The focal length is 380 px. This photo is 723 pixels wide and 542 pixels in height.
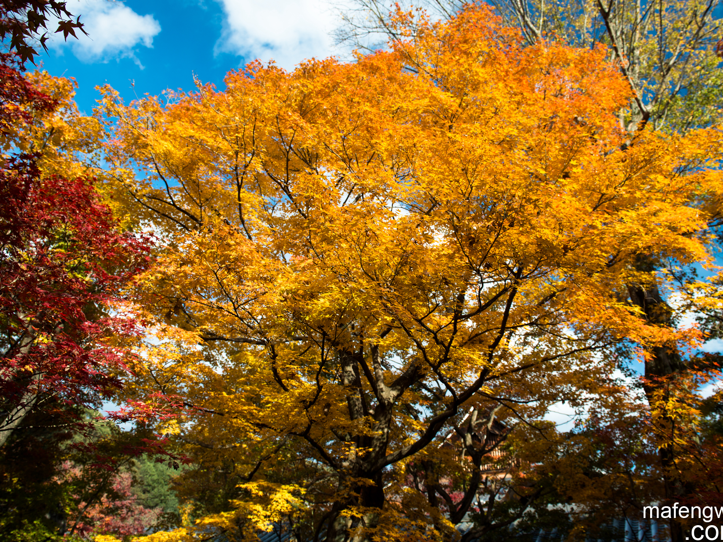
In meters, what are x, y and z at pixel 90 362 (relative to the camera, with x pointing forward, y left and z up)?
(5.04, 3.45, -1.17)

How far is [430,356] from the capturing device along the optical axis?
583cm

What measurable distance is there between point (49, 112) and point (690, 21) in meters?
16.3

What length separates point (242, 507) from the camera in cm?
681

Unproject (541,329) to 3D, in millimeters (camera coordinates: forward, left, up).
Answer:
(6064, -2910, -937)

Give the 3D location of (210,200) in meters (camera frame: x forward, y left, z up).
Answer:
(8.63, 3.33, 1.56)

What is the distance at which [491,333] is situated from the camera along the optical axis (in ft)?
20.5

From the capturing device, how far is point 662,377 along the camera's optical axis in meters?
6.70

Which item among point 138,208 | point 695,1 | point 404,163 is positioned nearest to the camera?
point 404,163

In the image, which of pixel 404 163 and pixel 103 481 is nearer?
pixel 404 163

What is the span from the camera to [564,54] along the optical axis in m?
9.34

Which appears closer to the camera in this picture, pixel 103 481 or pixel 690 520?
pixel 690 520

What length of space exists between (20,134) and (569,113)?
11.5m

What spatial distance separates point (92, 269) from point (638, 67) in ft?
48.9

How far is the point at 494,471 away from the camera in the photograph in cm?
1371

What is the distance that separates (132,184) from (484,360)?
7.81 meters

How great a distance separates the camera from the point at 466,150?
4.55 m

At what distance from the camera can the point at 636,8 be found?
1086cm

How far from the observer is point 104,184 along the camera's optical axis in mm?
8359

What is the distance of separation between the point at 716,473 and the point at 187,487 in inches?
478

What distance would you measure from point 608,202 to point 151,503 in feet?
129

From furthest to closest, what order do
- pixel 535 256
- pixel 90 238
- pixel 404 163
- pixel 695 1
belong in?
pixel 695 1 > pixel 404 163 > pixel 90 238 > pixel 535 256

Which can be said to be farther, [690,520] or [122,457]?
[122,457]
